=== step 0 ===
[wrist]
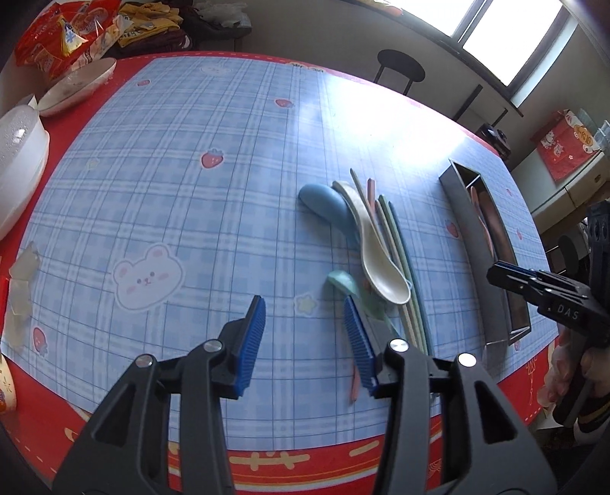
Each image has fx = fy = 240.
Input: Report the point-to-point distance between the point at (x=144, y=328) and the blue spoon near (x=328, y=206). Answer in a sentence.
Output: Going straight from the point at (x=144, y=328) to the blue spoon near (x=328, y=206) covers 0.195 meters.
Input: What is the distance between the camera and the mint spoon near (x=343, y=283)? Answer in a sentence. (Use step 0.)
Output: The range from the camera to the mint spoon near (x=343, y=283) is 0.191 meters.
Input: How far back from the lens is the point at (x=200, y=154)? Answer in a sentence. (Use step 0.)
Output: The z-distance from the camera to the point at (x=200, y=154) is 0.230 meters.
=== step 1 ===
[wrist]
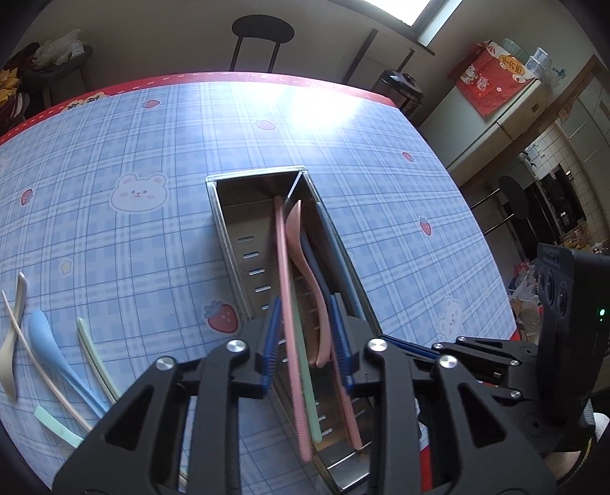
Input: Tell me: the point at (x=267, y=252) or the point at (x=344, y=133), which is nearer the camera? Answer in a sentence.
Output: Between the point at (x=267, y=252) and the point at (x=344, y=133), the lens is nearest to the point at (x=267, y=252).
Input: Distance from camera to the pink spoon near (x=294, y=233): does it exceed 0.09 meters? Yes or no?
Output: yes
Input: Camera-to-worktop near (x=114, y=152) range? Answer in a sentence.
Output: Looking through the camera, the worktop near (x=114, y=152) is about 0.196 meters away.
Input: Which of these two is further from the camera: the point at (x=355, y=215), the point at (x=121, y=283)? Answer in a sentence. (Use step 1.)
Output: Of the point at (x=355, y=215) and the point at (x=121, y=283), the camera is farther from the point at (x=355, y=215).
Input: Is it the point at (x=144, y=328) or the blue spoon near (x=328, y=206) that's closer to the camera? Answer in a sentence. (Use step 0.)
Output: Between the point at (x=144, y=328) and the blue spoon near (x=328, y=206), the lens is nearest to the point at (x=144, y=328).
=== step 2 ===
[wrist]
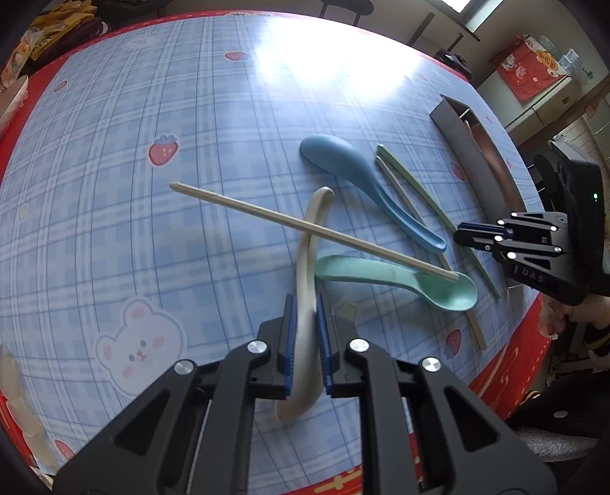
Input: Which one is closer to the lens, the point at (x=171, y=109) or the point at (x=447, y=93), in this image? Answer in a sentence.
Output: Looking at the point at (x=171, y=109) and the point at (x=447, y=93), the camera sits closer to the point at (x=171, y=109).
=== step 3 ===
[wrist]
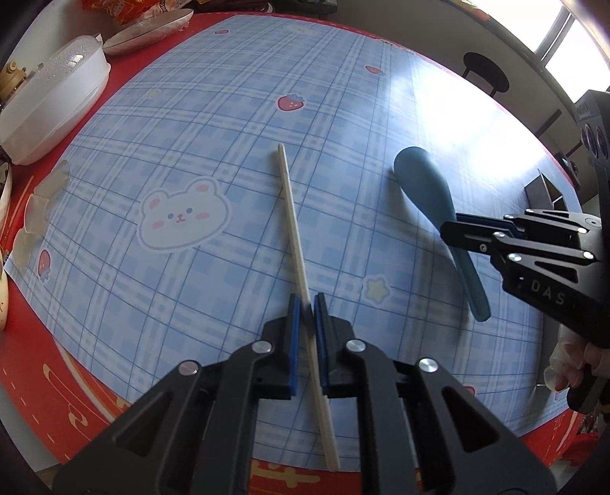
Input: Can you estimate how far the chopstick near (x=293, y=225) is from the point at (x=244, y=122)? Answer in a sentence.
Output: The chopstick near (x=293, y=225) lies at a distance from the point at (x=244, y=122) of about 0.124 meters.
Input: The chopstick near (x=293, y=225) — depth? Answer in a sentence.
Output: The camera is separated from the chopstick near (x=293, y=225) by 0.165 meters.
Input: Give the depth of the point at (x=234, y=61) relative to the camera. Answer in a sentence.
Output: The point at (x=234, y=61) is at a depth of 0.248 meters.
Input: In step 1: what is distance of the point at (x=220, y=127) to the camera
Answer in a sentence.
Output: The estimated depth of the point at (x=220, y=127) from the camera is 0.266 meters.
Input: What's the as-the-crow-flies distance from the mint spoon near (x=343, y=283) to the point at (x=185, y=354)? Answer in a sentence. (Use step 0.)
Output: Going straight from the mint spoon near (x=343, y=283) to the point at (x=185, y=354) covers 0.139 meters.
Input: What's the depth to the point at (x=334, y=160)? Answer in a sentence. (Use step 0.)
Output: Seen from the camera, the point at (x=334, y=160) lies at a depth of 0.279 meters.
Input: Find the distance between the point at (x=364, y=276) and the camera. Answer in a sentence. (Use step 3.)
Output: The depth of the point at (x=364, y=276) is 0.165 meters.
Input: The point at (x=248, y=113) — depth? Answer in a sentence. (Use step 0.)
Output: From the lens, the point at (x=248, y=113) is about 0.281 meters away.
